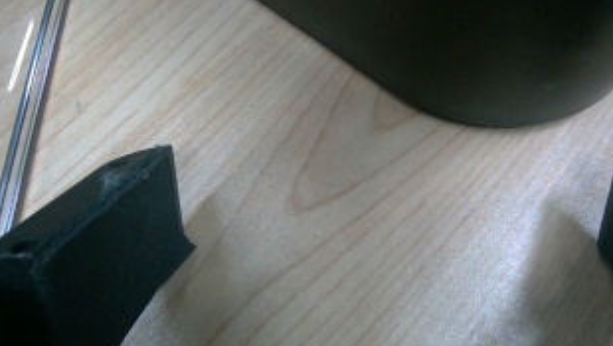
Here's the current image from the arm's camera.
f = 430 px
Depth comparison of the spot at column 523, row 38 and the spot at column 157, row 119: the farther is the spot at column 157, row 119.
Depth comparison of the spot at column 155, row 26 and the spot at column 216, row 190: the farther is the spot at column 155, row 26.
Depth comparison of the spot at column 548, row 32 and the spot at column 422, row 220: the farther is the spot at column 422, row 220.
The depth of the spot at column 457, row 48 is 3.1 inches.
